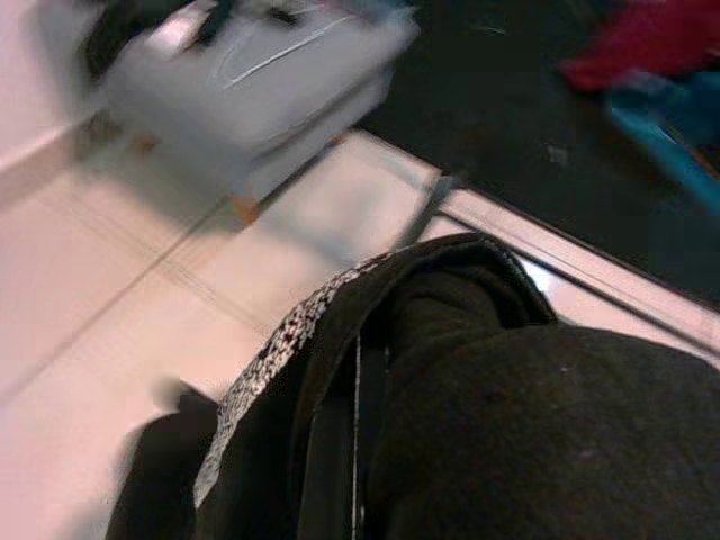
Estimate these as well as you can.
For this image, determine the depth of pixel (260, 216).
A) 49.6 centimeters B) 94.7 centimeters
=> B
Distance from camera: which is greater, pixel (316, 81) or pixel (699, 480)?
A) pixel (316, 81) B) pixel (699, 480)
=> A
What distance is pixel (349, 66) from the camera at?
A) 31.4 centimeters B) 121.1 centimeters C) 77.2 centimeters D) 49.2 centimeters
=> C
